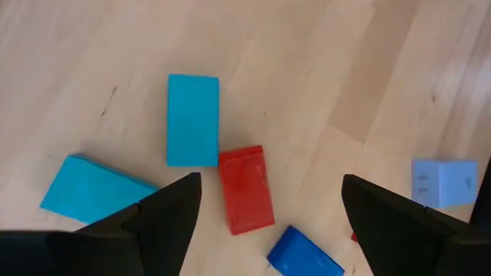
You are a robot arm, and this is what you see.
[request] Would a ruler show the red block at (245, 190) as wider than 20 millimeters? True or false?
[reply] True.
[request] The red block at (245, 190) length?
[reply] The physical length of the red block at (245, 190) comes to roughly 63 millimeters.
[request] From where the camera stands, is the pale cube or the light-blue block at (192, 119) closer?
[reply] Of the pale cube and the light-blue block at (192, 119), the lower depth value goes to the light-blue block.
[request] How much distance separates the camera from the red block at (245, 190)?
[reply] Looking through the camera, the red block at (245, 190) is about 186 millimeters away.
